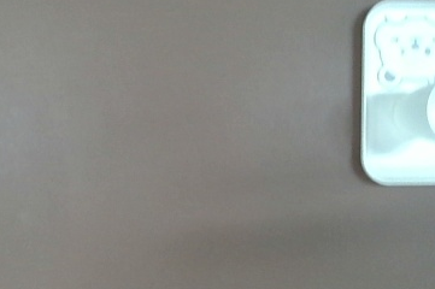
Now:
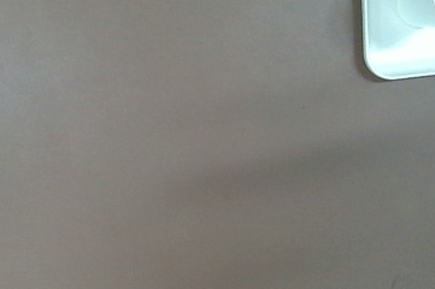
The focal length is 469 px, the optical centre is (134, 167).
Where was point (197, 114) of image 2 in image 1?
[197, 197]
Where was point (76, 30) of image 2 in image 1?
[90, 105]
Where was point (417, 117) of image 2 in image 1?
[409, 222]
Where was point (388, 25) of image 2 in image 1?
[385, 133]
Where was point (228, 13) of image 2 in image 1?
[235, 105]
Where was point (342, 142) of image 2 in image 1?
[336, 239]
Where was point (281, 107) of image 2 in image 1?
[279, 199]
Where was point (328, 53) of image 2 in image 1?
[327, 152]
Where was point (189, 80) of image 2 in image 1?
[193, 163]
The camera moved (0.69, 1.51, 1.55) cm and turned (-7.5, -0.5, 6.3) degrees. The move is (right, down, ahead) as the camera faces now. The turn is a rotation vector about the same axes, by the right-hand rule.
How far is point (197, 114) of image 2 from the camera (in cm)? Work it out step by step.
Same point in image 1: (197, 197)
Lens distortion: small
With the camera's turn undone = (197, 197) rotated by (7.5, 0.5, -6.3) degrees = (201, 128)
Parallax in y = 128 - 114 = 14 px
Pixels from centre = 128 - 167 = -39 px
Depth = (focal length * move down - pixels from centre * move ahead) / parallax = (469 * 1.51 - (-39) * 1.55) / 14 = (708.19 - (-60.45)) / 14 = 768.64 / 14 = 54.9 cm
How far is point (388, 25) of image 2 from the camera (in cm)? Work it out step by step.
Same point in image 1: (385, 133)
Lens distortion: small
With the camera's turn undone = (385, 133) rotated by (7.5, 0.5, -6.3) degrees = (387, 42)
Parallax in y = 42 - 25 = 17 px
Pixels from centre = 42 - 167 = -125 px
Depth = (focal length * move down - pixels from centre * move ahead) / parallax = (469 * 1.51 - (-125) * 1.55) / 17 = (708.19 - (-193.75)) / 17 = 901.94 / 17 = 53.1 cm
